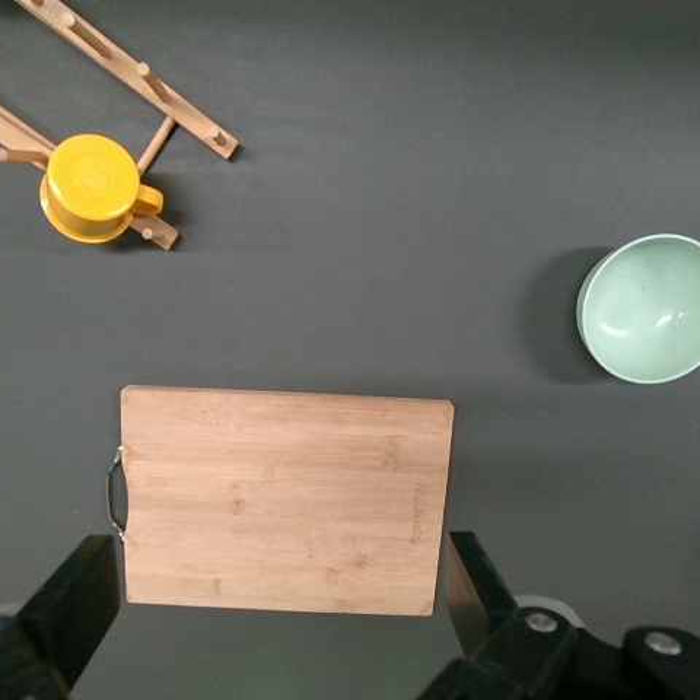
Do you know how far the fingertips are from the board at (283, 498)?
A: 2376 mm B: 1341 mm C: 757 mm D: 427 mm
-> D
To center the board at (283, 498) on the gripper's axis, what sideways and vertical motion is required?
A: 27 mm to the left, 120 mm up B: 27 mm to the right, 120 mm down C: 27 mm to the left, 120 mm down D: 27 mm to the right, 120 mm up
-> C
